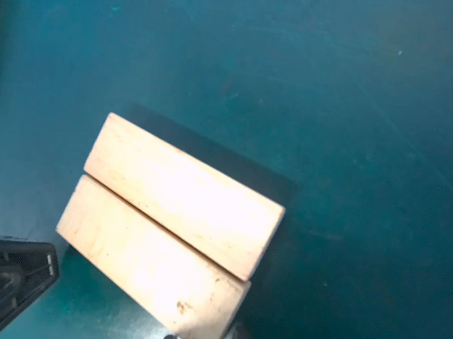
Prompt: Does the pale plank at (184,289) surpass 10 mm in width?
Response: yes

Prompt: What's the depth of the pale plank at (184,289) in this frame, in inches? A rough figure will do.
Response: The distance between the lens and the pale plank at (184,289) is 4 in.

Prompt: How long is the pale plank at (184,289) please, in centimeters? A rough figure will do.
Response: The estimate for the length of the pale plank at (184,289) is 7 cm.

